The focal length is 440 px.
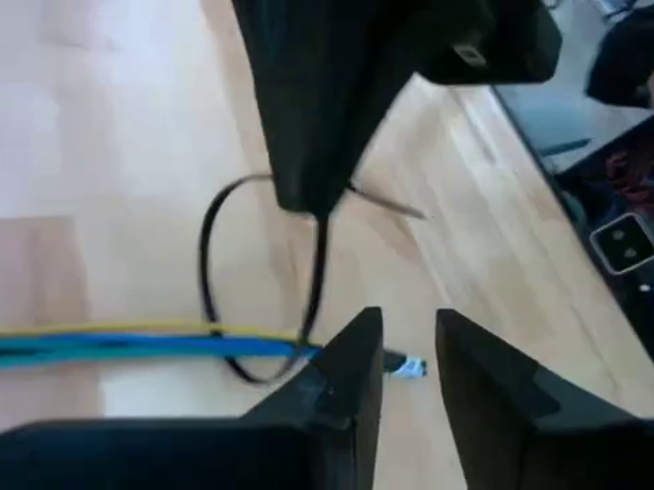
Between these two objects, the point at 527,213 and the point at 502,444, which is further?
the point at 527,213

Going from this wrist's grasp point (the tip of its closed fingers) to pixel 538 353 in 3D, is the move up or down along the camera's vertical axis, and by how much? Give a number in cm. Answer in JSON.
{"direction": "down", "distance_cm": 5.4}

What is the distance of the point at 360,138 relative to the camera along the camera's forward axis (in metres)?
0.132

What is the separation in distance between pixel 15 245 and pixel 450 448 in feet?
0.710

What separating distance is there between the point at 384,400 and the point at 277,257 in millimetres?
91

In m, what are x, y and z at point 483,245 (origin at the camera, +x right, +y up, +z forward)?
(0.116, 0.000, 0.318)

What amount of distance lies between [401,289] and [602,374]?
18.3cm

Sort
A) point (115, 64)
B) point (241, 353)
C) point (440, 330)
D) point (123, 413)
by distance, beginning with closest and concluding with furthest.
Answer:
point (440, 330) < point (123, 413) < point (241, 353) < point (115, 64)

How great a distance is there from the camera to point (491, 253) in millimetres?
318

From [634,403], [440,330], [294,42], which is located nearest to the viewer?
[440,330]

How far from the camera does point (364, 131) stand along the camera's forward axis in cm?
13.2

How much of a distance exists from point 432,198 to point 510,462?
0.890 ft

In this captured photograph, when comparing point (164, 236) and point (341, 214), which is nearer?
point (164, 236)

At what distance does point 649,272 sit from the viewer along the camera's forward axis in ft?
1.120

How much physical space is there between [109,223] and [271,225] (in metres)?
0.076

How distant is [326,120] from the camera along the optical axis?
12.2 cm

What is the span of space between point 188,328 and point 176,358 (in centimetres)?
1.4

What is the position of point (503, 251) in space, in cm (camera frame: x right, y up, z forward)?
(13.6, -0.5, 32.7)

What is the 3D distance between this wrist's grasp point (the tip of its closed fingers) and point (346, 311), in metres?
0.130

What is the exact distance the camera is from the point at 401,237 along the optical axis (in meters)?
0.283

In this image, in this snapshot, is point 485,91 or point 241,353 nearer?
point 241,353

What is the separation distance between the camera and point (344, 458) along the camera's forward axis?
0.044m

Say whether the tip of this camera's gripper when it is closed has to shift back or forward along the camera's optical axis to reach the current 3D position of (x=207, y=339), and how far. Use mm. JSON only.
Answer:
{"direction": "forward", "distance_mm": 89}

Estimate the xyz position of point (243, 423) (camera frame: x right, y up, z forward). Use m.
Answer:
(-0.007, -0.014, 0.036)

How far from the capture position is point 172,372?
0.185 metres

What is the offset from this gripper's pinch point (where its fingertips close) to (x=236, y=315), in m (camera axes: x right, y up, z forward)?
(-0.062, -0.012, 0.100)

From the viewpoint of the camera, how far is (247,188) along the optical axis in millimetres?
247
